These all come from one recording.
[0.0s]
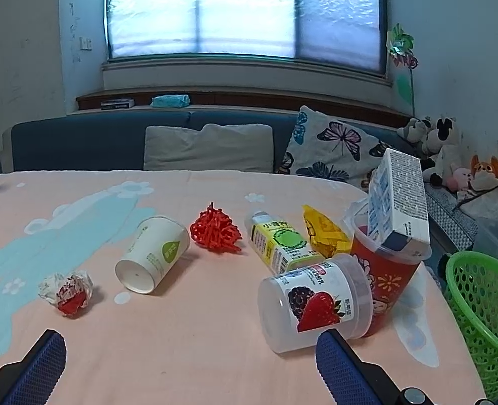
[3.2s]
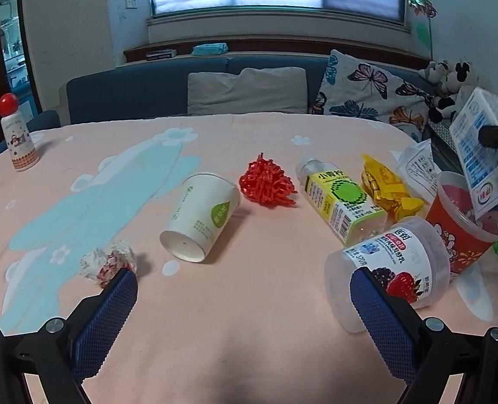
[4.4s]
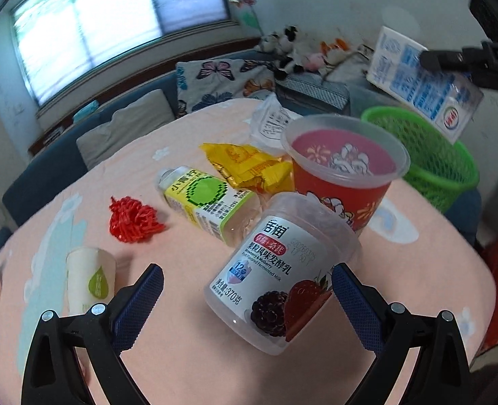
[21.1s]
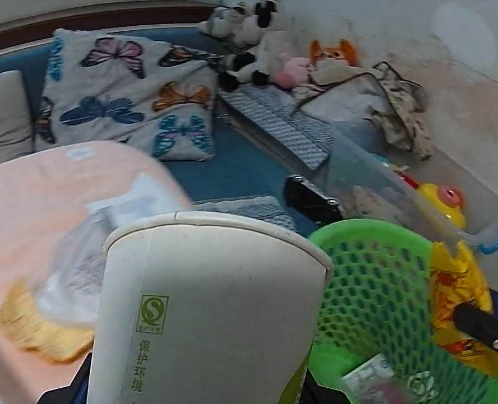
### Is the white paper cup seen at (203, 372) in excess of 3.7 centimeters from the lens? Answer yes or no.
Yes

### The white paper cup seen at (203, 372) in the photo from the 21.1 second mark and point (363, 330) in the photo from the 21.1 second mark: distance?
46.8 centimeters

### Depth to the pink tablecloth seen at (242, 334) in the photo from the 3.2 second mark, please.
21.4 centimeters

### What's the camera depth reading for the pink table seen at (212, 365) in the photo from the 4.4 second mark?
13.4 centimeters

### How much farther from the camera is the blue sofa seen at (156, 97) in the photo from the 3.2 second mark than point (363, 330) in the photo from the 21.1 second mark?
80.5 centimeters

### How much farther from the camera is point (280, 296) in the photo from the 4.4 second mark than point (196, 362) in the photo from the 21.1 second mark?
3.8 centimeters

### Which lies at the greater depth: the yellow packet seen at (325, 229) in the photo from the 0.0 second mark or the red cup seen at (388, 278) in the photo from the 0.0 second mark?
The yellow packet

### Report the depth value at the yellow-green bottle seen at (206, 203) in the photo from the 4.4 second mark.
20.4 centimeters

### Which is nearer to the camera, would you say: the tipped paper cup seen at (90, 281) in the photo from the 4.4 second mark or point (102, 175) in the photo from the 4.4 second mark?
The tipped paper cup seen at (90, 281) in the photo from the 4.4 second mark

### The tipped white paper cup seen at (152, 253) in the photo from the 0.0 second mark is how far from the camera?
33.0 centimeters

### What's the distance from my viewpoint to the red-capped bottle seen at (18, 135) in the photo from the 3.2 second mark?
42.0 centimeters

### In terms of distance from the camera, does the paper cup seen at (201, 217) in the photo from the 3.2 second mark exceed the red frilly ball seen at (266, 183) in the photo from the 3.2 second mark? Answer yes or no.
No

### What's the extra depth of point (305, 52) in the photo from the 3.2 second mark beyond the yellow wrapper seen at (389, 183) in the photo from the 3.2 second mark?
107.8 centimeters

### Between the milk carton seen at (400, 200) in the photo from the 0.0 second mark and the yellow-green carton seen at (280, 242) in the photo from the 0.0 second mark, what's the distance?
17.4 centimeters

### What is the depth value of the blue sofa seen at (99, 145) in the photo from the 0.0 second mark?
139.5 centimeters

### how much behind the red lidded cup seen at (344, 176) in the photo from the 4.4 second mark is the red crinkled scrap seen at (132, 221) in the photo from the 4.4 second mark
11.0 centimeters

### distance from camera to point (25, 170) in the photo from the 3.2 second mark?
46.2 centimeters

